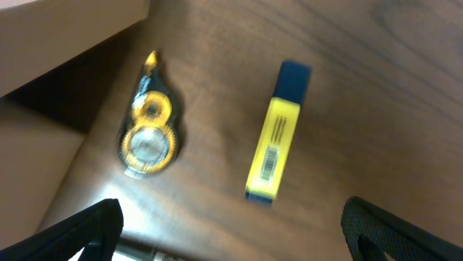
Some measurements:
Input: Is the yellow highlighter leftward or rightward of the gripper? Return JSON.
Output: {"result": "right"}
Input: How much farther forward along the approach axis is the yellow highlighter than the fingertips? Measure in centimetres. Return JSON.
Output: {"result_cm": 9.4}
